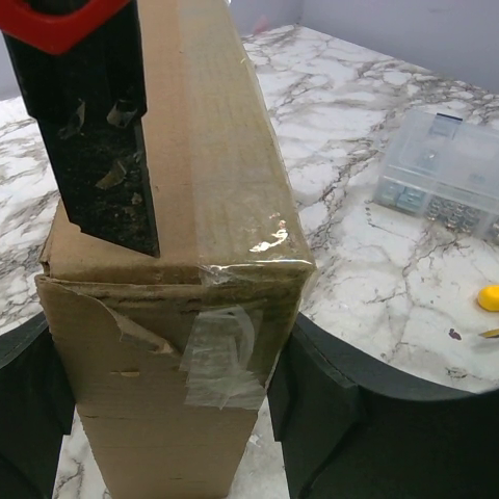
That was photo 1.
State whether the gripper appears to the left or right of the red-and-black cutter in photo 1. right
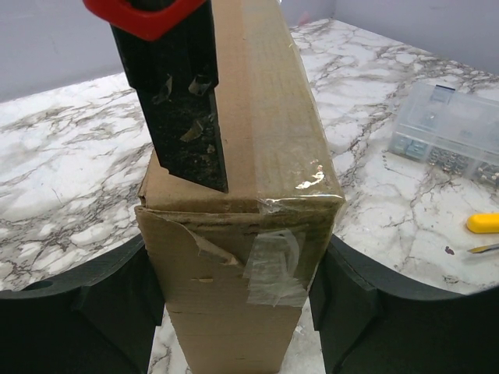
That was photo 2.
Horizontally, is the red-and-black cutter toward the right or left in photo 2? left
